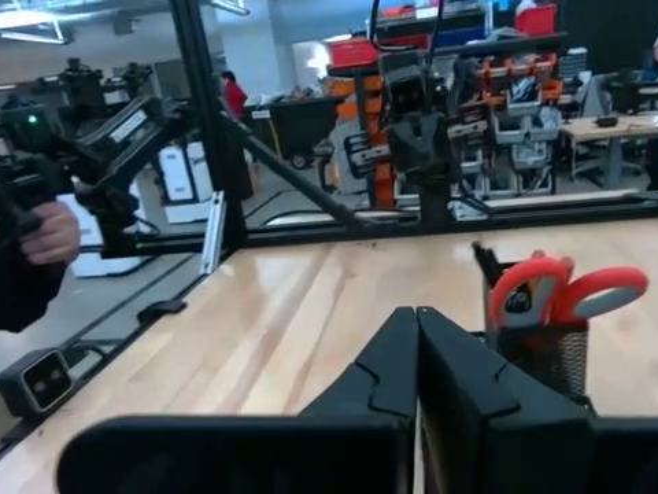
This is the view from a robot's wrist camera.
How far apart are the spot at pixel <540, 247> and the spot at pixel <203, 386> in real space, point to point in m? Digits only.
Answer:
0.47
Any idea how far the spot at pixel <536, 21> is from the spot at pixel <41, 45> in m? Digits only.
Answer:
4.27
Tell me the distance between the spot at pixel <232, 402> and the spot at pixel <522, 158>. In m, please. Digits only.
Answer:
2.09
